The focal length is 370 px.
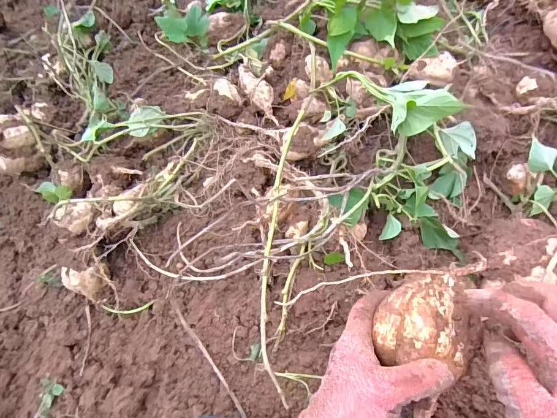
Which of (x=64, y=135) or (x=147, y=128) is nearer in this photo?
(x=147, y=128)

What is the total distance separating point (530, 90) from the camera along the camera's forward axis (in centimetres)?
54.1

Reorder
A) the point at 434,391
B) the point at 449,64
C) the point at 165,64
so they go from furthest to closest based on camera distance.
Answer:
the point at 165,64 > the point at 449,64 > the point at 434,391

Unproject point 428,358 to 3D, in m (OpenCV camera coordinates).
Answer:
(0.116, 0.115, 0.285)

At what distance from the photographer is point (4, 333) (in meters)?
0.624

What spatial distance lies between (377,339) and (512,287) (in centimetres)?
11.2

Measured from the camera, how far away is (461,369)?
0.297m

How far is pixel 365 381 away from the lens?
0.901ft

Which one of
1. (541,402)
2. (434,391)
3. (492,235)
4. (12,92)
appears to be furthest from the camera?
(12,92)

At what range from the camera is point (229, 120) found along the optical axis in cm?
64.0

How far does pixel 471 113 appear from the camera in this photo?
502 mm

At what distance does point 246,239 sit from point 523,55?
56.9 centimetres

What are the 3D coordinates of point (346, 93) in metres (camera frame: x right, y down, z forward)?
(0.105, -0.178, 0.567)

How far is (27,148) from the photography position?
656mm

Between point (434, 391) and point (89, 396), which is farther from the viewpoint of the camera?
point (89, 396)

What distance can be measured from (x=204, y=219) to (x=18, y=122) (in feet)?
1.318

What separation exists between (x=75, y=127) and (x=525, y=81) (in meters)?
0.792

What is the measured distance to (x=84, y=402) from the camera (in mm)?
558

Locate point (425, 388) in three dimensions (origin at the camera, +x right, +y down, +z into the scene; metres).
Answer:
(0.107, 0.131, 0.269)

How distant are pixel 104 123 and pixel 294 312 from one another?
1.506 ft

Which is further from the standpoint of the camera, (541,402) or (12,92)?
(12,92)

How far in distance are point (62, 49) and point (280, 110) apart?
40.6 cm

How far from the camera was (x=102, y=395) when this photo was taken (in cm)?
53.0
